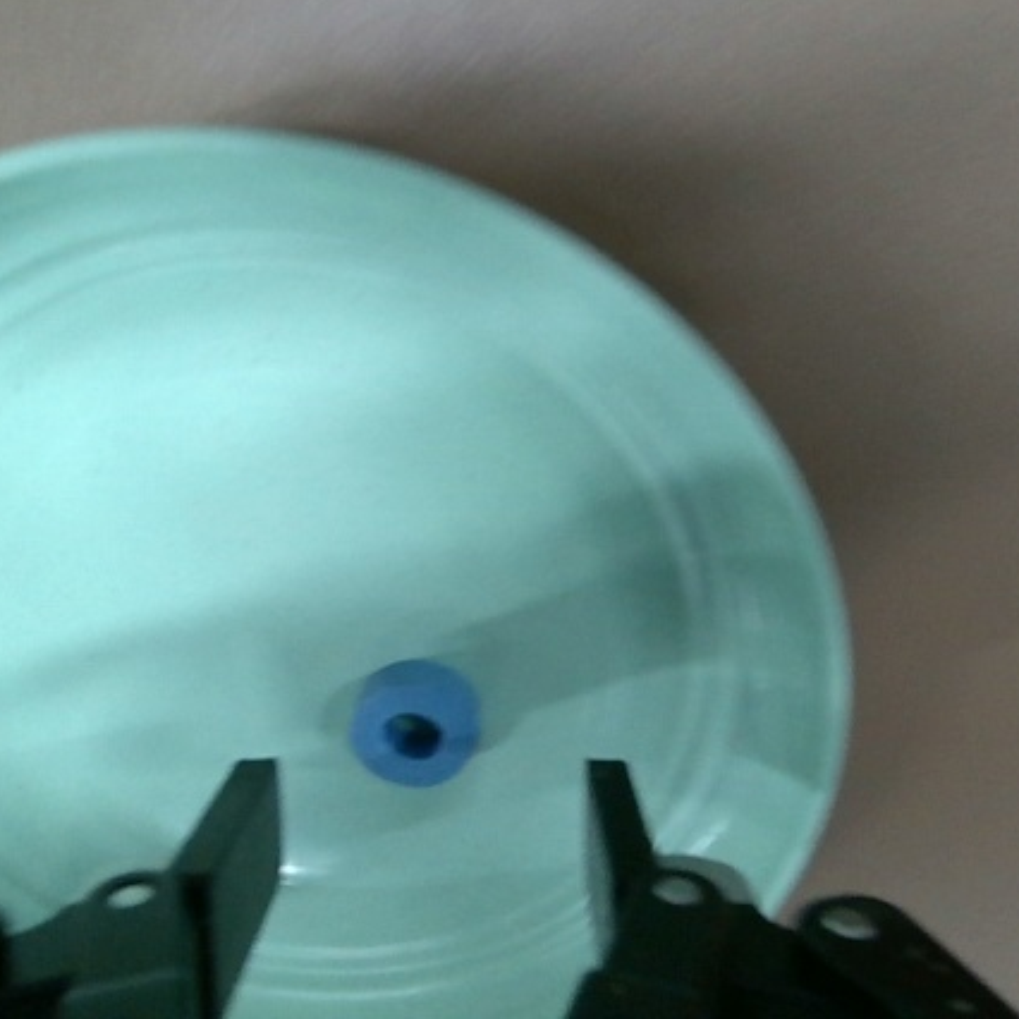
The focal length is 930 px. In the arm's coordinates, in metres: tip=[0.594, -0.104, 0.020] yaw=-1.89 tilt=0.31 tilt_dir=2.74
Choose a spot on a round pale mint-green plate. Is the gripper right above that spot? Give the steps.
Round pale mint-green plate: at (132, 438)
Going straight down, the gripper lands at: (436, 743)
Error right in the picture ≈ -0.052 m
Error up in the picture ≈ 0.062 m
Picture right, in the arm's axes = (cos(yaw), sin(yaw)) = (cos(-1.89), sin(-1.89)) = (-0.314, -0.949)
Picture up, in the arm's axes = (-sin(yaw), cos(yaw)) = (0.949, -0.314)
Move = error right * picture right + error up * picture up = -0.052 * (-0.314, -0.949) + 0.062 * (0.949, -0.314) = (0.075, 0.030) m
Goal = tip + move = (0.594, -0.104) + (0.075, 0.030) = (0.669, -0.074) m
Distance to move = sqrt(0.075^2 + 0.030^2) = 0.081 m
Lined up (within 0.02 m)? 0.081 >= 0.02, so no
